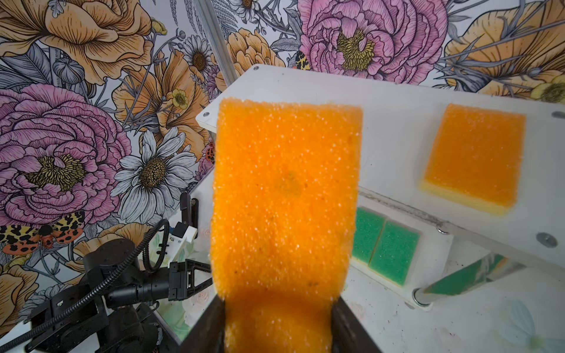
more distant: the spot at (157,81) or the spot at (119,33) = the spot at (157,81)
the spot at (176,73) vs the spot at (418,243) nearer camera = the spot at (418,243)
distance the spot at (503,136) to the spot at (119,33) = 77.1 cm
